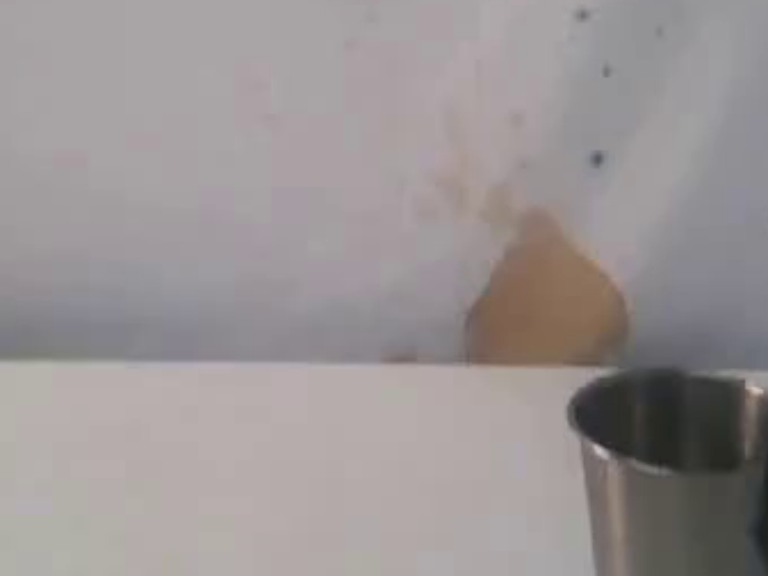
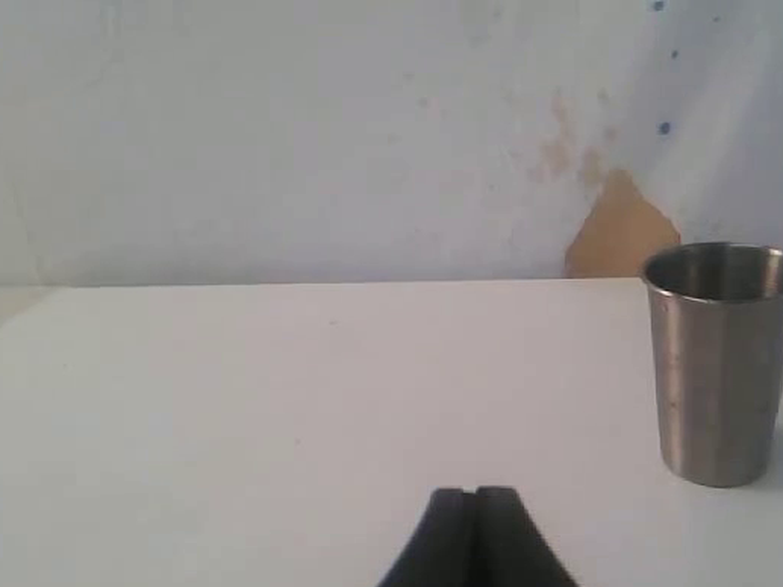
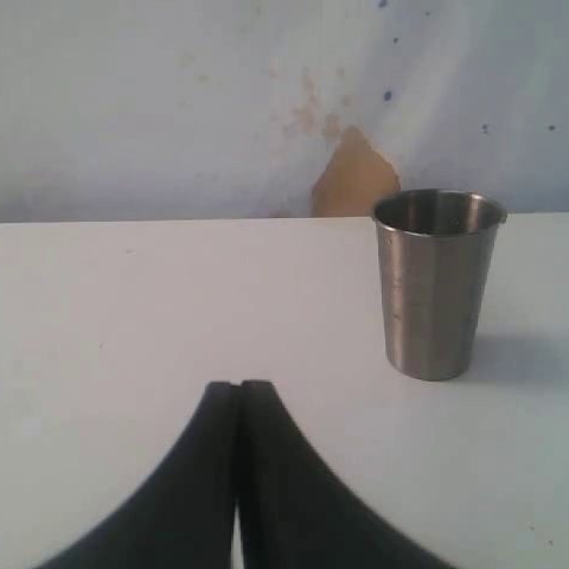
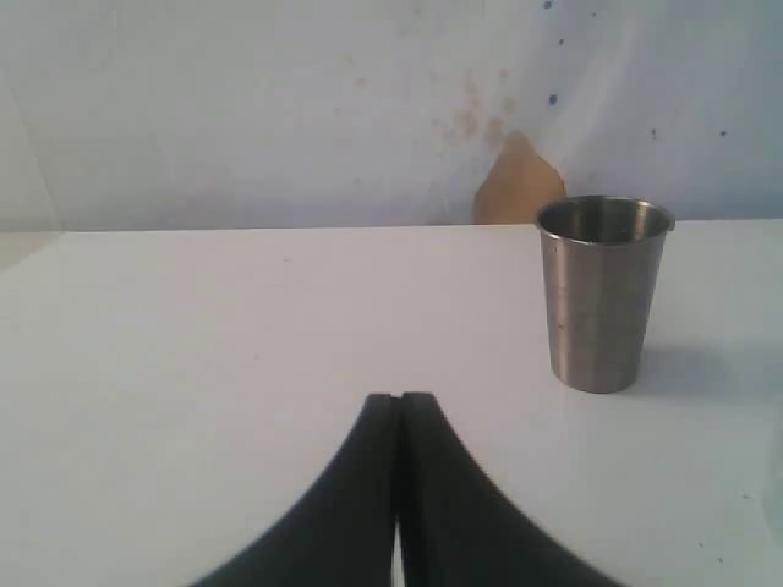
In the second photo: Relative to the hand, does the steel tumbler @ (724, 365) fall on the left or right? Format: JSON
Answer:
{"result": "right"}
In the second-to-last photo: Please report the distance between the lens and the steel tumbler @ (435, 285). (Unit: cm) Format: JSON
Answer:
{"result_cm": 39}
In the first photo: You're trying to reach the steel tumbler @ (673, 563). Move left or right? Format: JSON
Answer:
{"result": "right"}
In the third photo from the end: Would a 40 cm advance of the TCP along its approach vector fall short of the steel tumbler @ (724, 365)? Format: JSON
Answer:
{"result": false}
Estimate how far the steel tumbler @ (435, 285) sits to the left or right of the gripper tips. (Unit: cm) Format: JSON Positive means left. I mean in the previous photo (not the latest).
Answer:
{"left_cm": -14}
